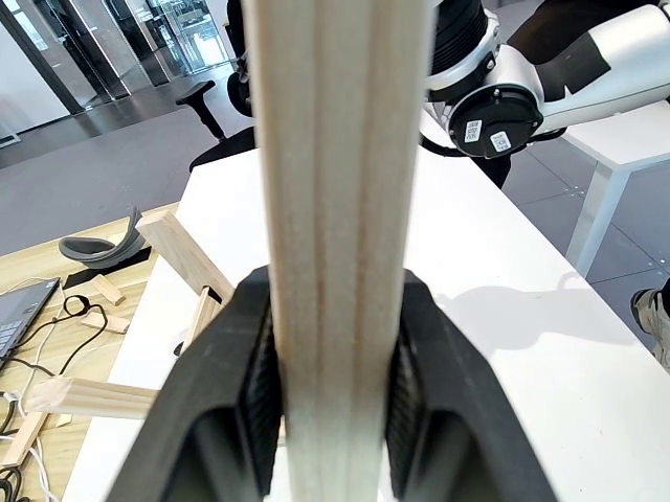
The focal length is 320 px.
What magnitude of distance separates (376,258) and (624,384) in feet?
1.366

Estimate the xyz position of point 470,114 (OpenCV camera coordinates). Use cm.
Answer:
(11.1, -11.6, 25.7)

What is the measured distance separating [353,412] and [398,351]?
0.063ft

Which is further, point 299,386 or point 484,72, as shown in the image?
point 484,72

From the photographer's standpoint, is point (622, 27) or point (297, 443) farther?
point (622, 27)

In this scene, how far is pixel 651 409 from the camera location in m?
0.302

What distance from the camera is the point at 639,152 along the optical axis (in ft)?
1.957

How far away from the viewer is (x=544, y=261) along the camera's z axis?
44.6cm

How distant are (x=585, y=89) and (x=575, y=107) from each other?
0.014 meters

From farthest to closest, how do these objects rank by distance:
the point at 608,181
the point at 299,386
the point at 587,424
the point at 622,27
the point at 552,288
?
the point at 608,181 > the point at 552,288 > the point at 587,424 > the point at 622,27 > the point at 299,386

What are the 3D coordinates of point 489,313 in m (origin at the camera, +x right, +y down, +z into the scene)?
(0.205, 0.072, 0.415)

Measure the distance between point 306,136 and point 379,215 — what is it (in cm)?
1.7

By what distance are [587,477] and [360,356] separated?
359mm

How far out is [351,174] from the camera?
0.050 metres

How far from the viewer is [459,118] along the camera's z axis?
0.855ft

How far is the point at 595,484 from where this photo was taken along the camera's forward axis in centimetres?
27.7

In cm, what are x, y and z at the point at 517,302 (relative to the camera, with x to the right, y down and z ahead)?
(24.2, 5.8, 41.5)

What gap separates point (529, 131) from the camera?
26.0cm

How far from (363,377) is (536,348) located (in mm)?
391

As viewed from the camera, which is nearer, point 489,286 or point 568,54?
point 568,54

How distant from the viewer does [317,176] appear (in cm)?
5.0

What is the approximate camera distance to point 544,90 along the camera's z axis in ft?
0.865

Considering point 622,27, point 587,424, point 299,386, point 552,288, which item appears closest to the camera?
point 299,386
